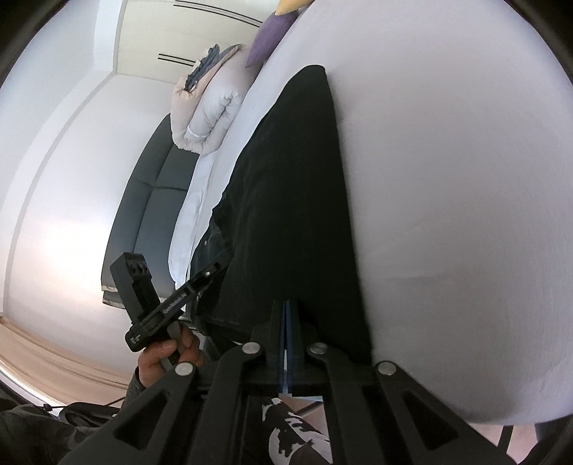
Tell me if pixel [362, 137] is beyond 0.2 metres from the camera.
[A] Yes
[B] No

[B]

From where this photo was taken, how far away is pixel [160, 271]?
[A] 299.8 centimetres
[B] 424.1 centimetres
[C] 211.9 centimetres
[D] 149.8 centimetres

[D]

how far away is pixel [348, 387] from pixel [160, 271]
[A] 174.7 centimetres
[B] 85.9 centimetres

[A]

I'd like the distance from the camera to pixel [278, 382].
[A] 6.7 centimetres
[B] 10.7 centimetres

[A]

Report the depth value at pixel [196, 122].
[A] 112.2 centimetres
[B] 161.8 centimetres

[A]

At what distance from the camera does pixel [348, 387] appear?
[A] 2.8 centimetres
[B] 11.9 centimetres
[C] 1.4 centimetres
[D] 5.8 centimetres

[D]

